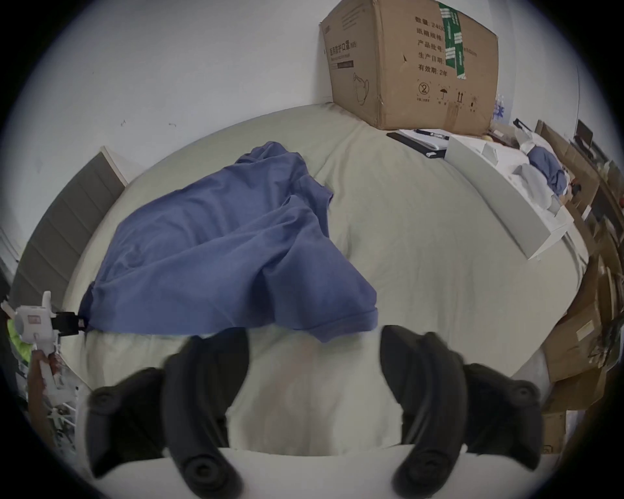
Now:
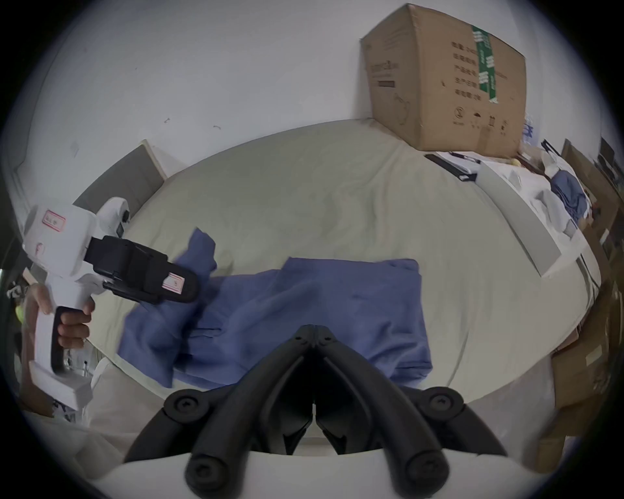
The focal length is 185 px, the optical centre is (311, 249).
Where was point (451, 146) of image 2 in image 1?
[416, 124]
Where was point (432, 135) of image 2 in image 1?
[394, 113]
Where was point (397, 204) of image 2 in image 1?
[355, 185]
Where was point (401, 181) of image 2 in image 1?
[360, 160]
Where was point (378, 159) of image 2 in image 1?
[335, 140]
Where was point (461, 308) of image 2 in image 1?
[438, 299]
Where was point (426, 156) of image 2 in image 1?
[388, 134]
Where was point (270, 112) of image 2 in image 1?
[226, 104]
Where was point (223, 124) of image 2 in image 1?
[179, 121]
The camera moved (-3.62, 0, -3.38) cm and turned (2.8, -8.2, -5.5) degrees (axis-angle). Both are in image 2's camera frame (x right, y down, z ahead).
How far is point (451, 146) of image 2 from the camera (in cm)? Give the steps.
Same point in image 1: (416, 124)
Lens distortion: too large to triangulate
Depth ≈ 43.2 cm
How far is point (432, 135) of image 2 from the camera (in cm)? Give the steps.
Same point in image 1: (394, 113)
Lens distortion: too large to triangulate
Depth ≈ 42.4 cm
